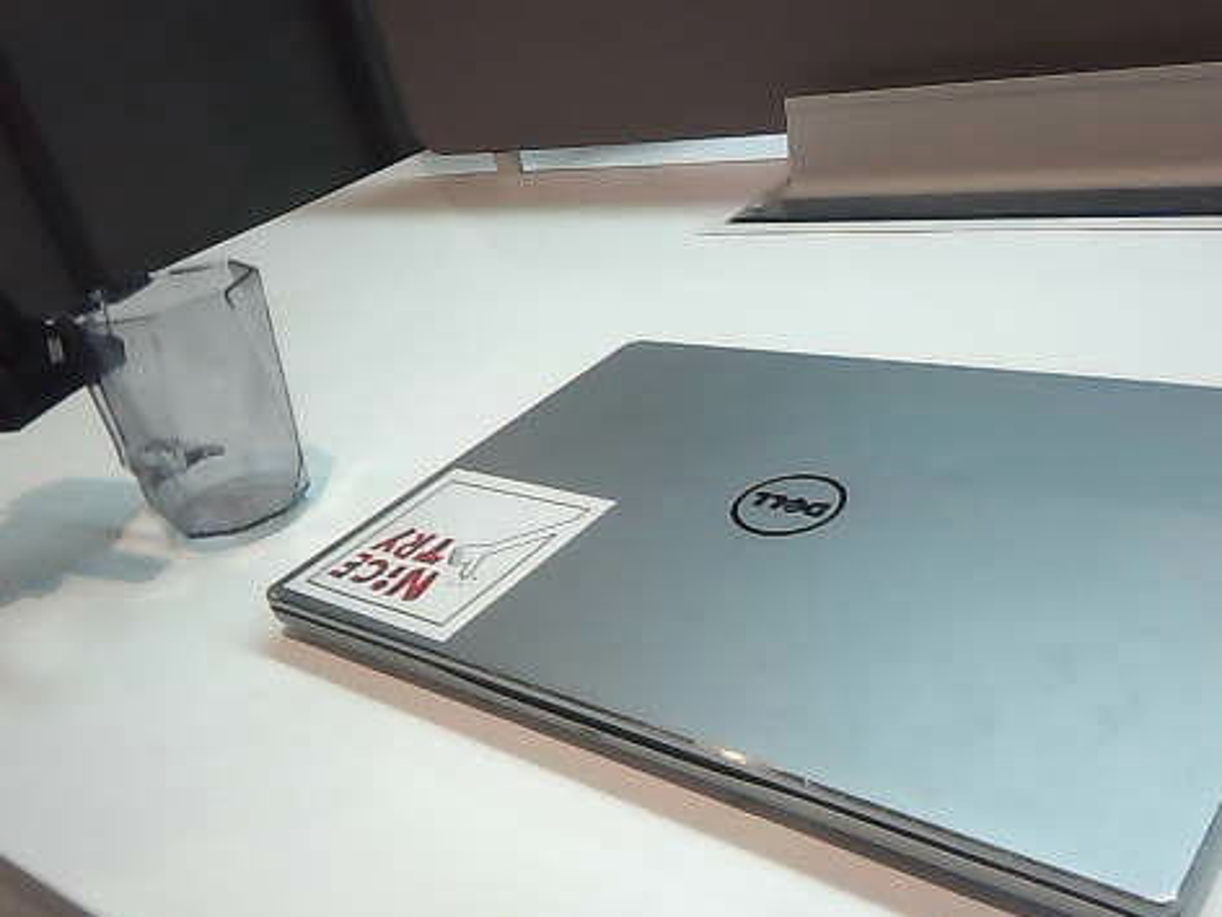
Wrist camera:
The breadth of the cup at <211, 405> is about 77 millimeters.
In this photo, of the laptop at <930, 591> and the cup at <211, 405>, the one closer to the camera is the laptop.
